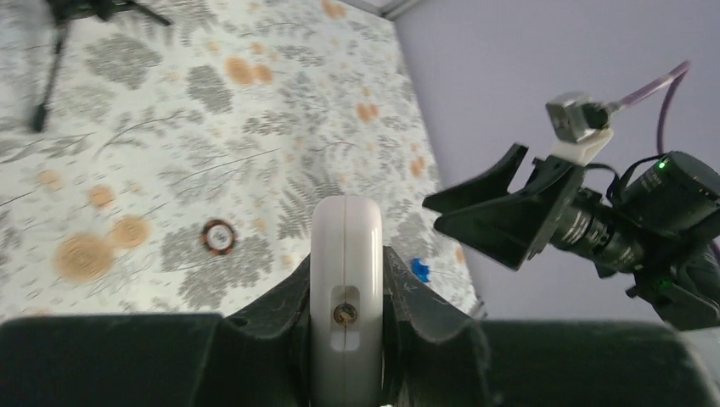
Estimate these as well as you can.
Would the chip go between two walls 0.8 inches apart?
No.

